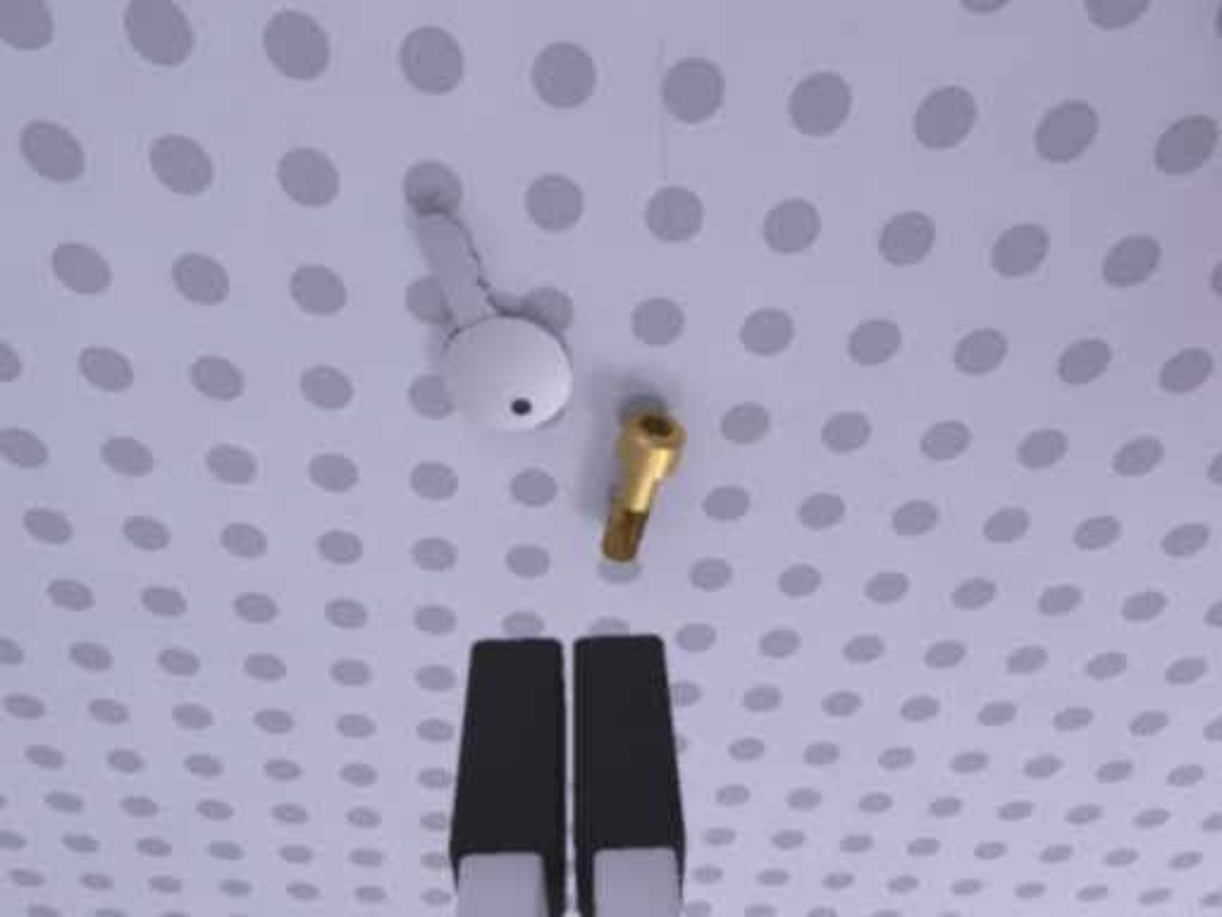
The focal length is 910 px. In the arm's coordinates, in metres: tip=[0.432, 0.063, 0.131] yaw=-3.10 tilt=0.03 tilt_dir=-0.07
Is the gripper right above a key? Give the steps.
Key: pixel (492, 340)
Spot straight below the gripper: (580, 340)
Offset right in the picture ~ -0.016 m
Offset up in the picture ~ 0.003 m
Picture right, in the arm's axes = (cos(yaw), sin(yaw)) = (cos(-3.10), sin(-3.10)) = (-0.999, -0.042)
Picture up, in the arm's axes = (-sin(yaw), cos(yaw)) = (0.042, -0.999)
Move = offset right * picture right + offset up * picture up = -0.016 * (-0.999, -0.042) + 0.003 * (0.042, -0.999) = (0.016, -0.002) m
Target = tip + move = (0.432, 0.063) + (0.016, -0.002) = (0.448, 0.061) m
Length of the move = sqrt(0.016**2 + (-0.002)**2) = 0.016 m
Lined up (within 0.02 m)? 0.016 < 0.02, so yes
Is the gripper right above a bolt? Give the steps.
Bolt: pixel (640, 478)
Spot straight below the gripper: (580, 340)
Offset right in the picture ~ 0.011 m
Offset up in the picture ~ -0.024 m
Picture right, in the arm's axes = (cos(yaw), sin(yaw)) = (cos(-3.10), sin(-3.10)) = (-0.999, -0.042)
Picture up, in the arm's axes = (-sin(yaw), cos(yaw)) = (0.042, -0.999)
Move = offset right * picture right + offset up * picture up = 0.011 * (-0.999, -0.042) + (-0.024) * (0.042, -0.999) = (-0.012, 0.024) m
Target = tip + move = (0.432, 0.063) + (-0.012, 0.024) = (0.420, 0.087) m
Length of the move = sqrt((-0.012)**2 + 0.024**2) = 0.027 m
Lined up (within 0.02 m)? 0.027 >= 0.02, so no
